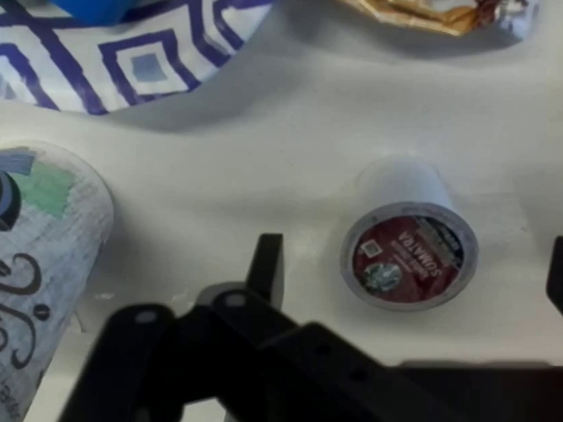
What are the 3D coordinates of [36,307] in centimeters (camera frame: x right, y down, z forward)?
(-7.8, 3.1, 16.7)

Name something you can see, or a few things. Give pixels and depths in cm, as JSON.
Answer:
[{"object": "blue-and-white dish", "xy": [155, 68], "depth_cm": 15.6}, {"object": "patterned paper cup", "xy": [1, 274], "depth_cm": 16.0}, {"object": "pod", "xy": [402, 189], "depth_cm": 17.3}]

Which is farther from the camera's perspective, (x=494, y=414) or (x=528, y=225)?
(x=528, y=225)

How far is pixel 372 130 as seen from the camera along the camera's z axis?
19.7cm

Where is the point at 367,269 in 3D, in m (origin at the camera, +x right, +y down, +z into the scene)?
(0.032, 0.021, 0.180)

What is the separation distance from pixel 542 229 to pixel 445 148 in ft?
0.208

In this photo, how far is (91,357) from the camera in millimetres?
99

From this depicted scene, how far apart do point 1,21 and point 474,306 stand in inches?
9.19

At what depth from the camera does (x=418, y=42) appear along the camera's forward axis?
0.573 feet

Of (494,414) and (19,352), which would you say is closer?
(494,414)

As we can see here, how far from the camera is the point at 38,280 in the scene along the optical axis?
0.170 metres

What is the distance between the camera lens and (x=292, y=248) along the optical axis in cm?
23.8

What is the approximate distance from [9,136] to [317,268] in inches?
5.77

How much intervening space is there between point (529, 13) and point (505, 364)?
20.0 cm

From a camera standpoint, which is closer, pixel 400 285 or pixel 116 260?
pixel 400 285

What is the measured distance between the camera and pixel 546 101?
0.181m

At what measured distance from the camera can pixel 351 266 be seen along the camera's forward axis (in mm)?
180

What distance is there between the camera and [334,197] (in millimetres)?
218
